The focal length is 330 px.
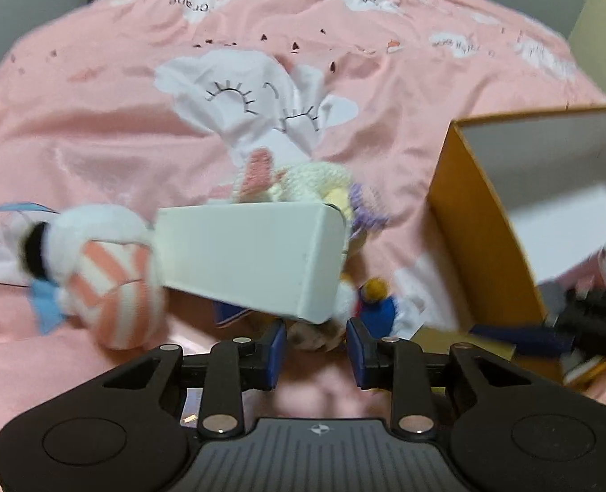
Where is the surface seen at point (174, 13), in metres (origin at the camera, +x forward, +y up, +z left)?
(0.462, 0.418, 0.238)

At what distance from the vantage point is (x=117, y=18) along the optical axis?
0.45 m

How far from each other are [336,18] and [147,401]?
2.084 ft

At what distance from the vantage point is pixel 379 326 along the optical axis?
0.20 metres

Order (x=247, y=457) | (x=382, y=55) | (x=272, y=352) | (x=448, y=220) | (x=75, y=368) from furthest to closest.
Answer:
(x=382, y=55), (x=448, y=220), (x=75, y=368), (x=272, y=352), (x=247, y=457)

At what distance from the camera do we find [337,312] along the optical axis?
20.0 cm

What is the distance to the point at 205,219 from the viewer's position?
0.20 metres

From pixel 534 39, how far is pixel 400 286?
929 mm

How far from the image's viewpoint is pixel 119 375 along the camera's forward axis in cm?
7.6

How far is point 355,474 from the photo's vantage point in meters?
0.04

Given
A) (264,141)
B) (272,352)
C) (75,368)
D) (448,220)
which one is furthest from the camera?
(264,141)

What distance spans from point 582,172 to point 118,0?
0.94 m

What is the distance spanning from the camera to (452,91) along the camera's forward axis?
1.162 ft

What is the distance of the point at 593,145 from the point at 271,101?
40.8 centimetres

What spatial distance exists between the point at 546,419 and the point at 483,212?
0.20 meters

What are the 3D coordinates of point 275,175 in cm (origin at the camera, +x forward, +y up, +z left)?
(22.8, 4.9, 1.9)

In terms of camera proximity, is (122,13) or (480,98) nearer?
(480,98)

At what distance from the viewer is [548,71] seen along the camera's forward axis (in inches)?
23.26

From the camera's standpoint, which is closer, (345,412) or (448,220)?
(345,412)

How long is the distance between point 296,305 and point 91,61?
425 mm

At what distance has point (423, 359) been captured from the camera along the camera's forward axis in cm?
8.8

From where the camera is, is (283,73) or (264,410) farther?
(283,73)

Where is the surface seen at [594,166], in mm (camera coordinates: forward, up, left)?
(319, 112, -399)
